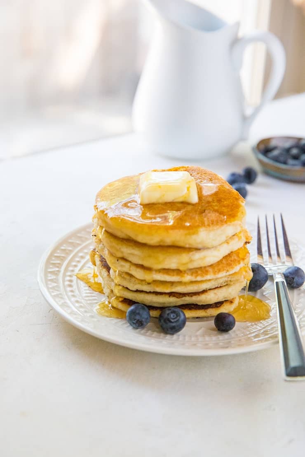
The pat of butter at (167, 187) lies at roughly 524 millimetres from the camera.
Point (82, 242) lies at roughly 616 millimetres from the camera.
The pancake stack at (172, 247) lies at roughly 508 millimetres from the camera.
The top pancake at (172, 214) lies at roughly 514 millimetres from the camera.
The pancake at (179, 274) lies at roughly 510 millimetres from the camera.
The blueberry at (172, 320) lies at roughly 501 millimetres from the camera.
